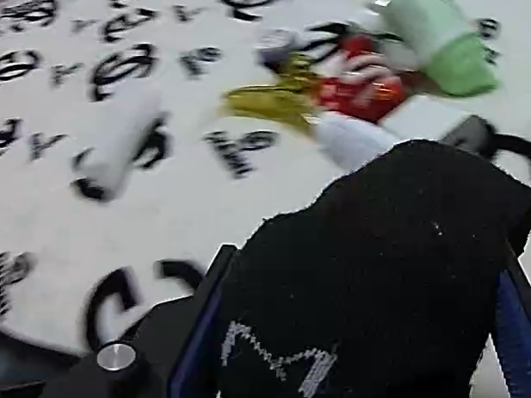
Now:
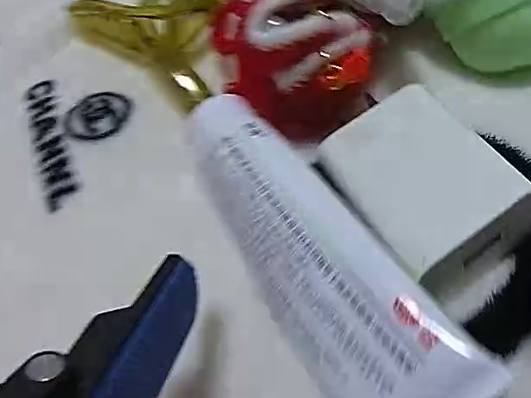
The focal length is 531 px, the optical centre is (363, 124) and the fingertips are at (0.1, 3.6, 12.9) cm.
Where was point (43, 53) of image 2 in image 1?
[209, 121]
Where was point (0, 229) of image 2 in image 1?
[204, 193]
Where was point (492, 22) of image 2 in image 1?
[454, 66]
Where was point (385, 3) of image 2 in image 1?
[403, 64]
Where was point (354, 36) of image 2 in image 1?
[391, 77]
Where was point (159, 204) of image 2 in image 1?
[304, 167]
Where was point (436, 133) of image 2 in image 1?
[432, 108]
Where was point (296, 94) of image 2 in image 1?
[368, 106]
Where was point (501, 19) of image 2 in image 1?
[458, 63]
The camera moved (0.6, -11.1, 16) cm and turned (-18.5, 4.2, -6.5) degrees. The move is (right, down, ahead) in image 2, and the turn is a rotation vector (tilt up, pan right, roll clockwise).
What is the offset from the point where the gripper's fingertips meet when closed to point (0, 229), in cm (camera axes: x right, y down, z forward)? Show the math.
Same point in image 1: (204, 193)
Lens distortion: too large to triangulate
Depth ≈ 15.5 cm
Right of the camera ≈ -13.0 cm
Down from the camera ≈ 3.8 cm
Offset = (right, down, depth) - fingertips = (-13.0, 3.8, 15.5) - (0.1, 3.6, 12.9) = (-13.1, 0.2, 2.6) cm
Would closing now pinch that exact spot? no
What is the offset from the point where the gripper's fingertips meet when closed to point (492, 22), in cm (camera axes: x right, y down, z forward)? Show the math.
Same point in image 1: (454, 66)
Lens distortion: small
With the camera's turn undone = (454, 66) rotated by (18.5, -4.2, 6.5) degrees = (437, -109)
Parallax in y = -109 - 22 = -131 px
Pixels from centre = -109 - 124 = -233 px
Depth = (focal length · move down - pixels from centre · move ahead) / parallax = (531 · (-11.1) - (-233) · 16) / (-131) = (-5894.1 - (-3728)) / (-131) = -2166.1 / (-131) = 16.5 cm
Right of the camera ≈ 4.1 cm
Down from the camera ≈ -3.3 cm
Offset = (right, down, depth) - fingertips = (4.1, -3.3, 16.5) - (0.1, 3.6, 12.9) = (4.0, -6.9, 3.6) cm
Would closing now pinch that exact spot? no
